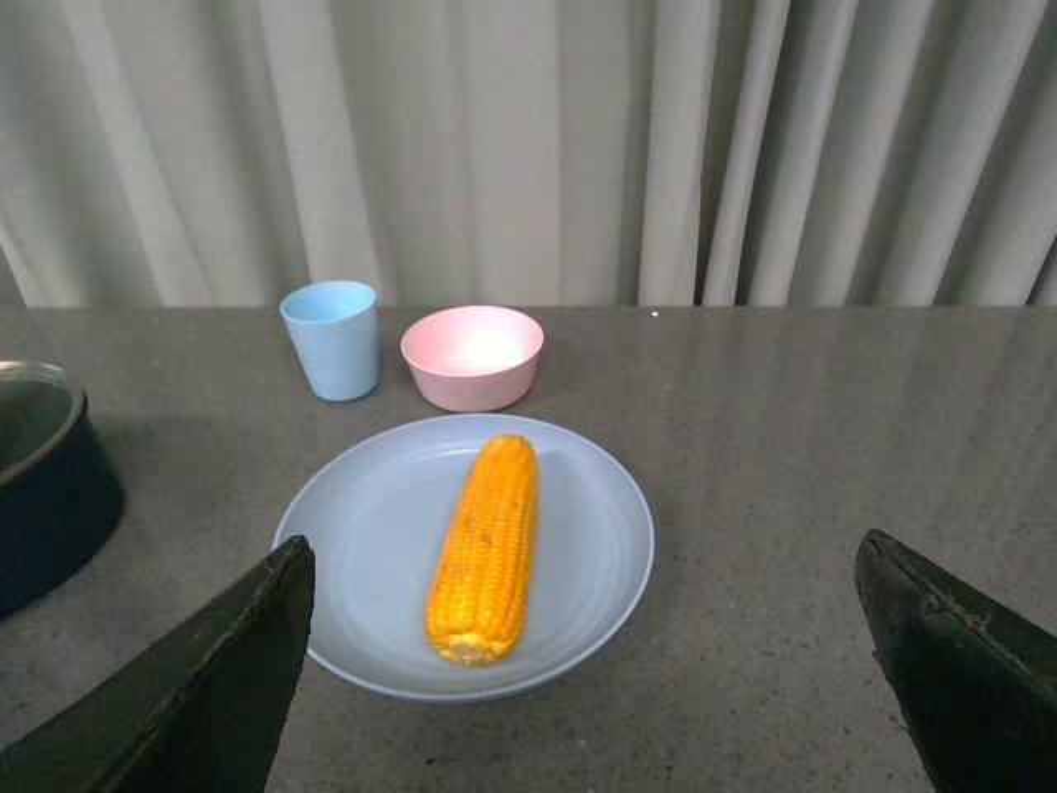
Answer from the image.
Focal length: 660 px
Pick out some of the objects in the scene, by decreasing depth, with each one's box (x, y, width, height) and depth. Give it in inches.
- white curtain: [0, 0, 1057, 306], 24.8 in
- pink bowl: [401, 306, 142, 105], 23.9 in
- light blue cup: [279, 281, 99, 120], 20.4 in
- light blue plate: [274, 415, 380, 287], 17.2 in
- yellow corn cob: [424, 434, 114, 232], 13.1 in

